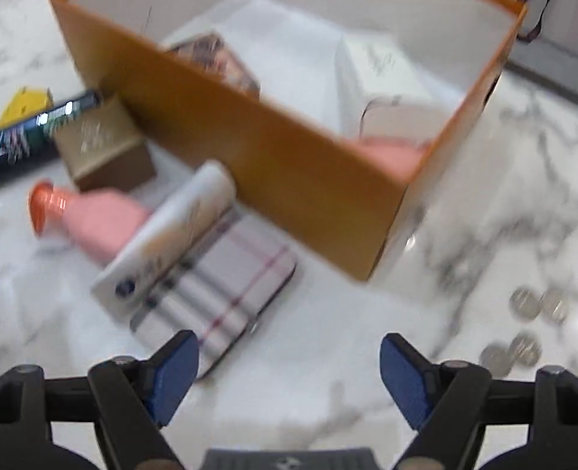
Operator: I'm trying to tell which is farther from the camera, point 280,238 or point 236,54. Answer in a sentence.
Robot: Measured from the camera, the farther of point 280,238 and point 236,54 is point 236,54.
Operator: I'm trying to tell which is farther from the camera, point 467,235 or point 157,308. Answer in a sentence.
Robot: Depth comparison of point 467,235 and point 157,308: the farther is point 467,235.
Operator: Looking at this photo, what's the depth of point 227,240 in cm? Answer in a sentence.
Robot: Measured from the camera, point 227,240 is 28 centimetres away.
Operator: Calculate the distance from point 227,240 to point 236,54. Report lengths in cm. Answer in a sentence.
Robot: Going straight from point 227,240 to point 236,54 covers 20 centimetres.
